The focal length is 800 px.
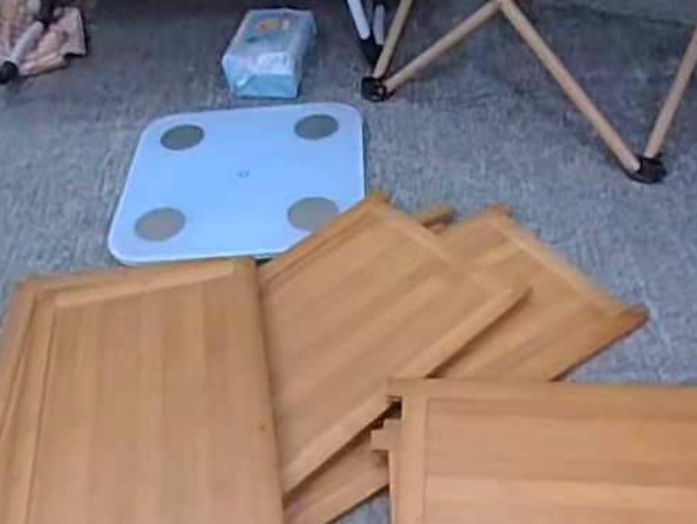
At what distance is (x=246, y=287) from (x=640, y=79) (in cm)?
63.7

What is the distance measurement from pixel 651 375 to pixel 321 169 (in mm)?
453

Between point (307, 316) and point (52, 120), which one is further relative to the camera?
point (52, 120)

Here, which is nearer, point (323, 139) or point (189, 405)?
point (189, 405)

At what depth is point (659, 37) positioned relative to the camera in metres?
1.18

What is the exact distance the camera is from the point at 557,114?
3.466 feet

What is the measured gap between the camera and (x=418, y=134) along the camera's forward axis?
1.06m

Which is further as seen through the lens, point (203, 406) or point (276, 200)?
point (276, 200)

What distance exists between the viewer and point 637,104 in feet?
3.44

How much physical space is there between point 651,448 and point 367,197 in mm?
428

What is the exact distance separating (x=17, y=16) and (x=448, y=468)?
112.2cm

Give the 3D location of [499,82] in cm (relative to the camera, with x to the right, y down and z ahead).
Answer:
(21.3, -25.3, 112.2)

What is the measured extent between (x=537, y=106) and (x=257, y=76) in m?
0.39

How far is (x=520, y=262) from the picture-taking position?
2.736 feet

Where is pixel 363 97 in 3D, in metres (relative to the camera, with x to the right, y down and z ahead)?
(0.021, -0.233, 1.131)

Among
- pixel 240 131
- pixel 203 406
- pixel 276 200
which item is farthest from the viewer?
pixel 240 131

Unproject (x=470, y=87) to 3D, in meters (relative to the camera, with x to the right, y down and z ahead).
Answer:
(0.171, -0.246, 1.123)

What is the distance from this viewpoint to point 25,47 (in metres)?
1.32

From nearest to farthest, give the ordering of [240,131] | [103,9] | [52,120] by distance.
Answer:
[240,131] → [52,120] → [103,9]

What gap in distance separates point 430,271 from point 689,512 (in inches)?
12.98

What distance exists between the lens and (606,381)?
29.07 inches

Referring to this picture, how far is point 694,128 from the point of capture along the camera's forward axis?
1.00m

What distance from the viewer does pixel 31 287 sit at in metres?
0.83
